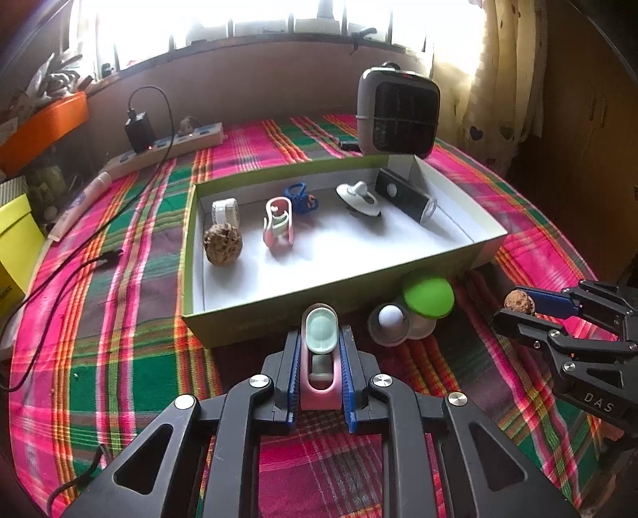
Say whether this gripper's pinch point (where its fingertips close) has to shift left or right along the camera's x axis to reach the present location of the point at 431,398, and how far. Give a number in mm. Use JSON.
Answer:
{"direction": "right", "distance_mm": 39}

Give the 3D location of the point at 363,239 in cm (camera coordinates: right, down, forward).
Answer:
(3.7, -2.6, 19.9)

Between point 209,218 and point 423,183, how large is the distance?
231mm

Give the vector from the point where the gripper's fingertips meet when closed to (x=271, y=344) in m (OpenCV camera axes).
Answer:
(-0.028, 0.008, 0.009)

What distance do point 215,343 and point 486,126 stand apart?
88.2 centimetres

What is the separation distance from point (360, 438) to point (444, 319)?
3.78 inches

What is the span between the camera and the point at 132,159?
1.010 ft

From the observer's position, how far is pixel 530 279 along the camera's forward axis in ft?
0.578

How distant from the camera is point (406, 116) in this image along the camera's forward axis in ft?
0.855

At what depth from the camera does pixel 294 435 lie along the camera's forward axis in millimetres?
105

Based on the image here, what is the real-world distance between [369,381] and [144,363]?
14.0 centimetres

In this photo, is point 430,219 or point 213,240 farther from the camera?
point 430,219

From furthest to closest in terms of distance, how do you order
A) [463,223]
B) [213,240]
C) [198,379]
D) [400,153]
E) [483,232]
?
[400,153], [463,223], [483,232], [213,240], [198,379]

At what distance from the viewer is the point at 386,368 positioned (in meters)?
0.130

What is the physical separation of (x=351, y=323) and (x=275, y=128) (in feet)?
1.382

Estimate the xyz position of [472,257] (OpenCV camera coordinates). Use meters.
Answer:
(0.117, -0.010, 0.161)

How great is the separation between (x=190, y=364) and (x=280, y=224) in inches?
4.72

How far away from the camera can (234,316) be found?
0.115 meters

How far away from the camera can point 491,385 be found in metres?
0.117

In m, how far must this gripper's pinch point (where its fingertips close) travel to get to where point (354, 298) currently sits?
0.029

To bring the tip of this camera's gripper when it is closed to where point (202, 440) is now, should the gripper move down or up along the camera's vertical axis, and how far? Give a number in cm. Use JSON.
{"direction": "down", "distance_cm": 1.9}

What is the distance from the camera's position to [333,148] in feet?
1.110

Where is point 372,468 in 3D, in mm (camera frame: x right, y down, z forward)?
(27, 100, 92)

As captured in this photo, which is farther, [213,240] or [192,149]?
[192,149]

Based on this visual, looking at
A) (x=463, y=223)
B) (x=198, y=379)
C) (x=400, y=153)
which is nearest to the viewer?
(x=198, y=379)

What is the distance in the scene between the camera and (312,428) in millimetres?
108

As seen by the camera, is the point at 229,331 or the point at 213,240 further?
the point at 213,240
